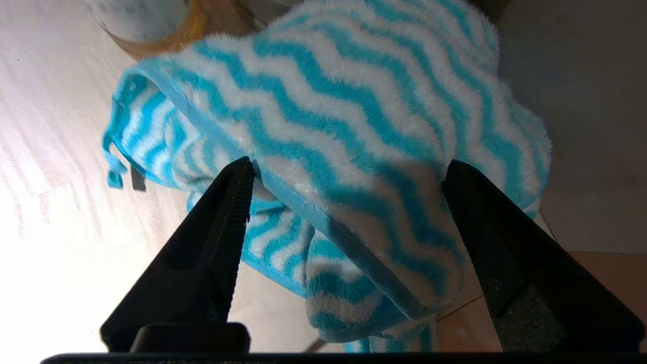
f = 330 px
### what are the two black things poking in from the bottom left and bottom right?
they're the fingers of the gripper.

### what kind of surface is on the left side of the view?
a pale, light-coloured flat surface

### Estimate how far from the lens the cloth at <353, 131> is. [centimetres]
12.3 cm

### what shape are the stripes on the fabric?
wavy zigzags

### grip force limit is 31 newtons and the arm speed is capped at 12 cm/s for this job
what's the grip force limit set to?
31 newtons

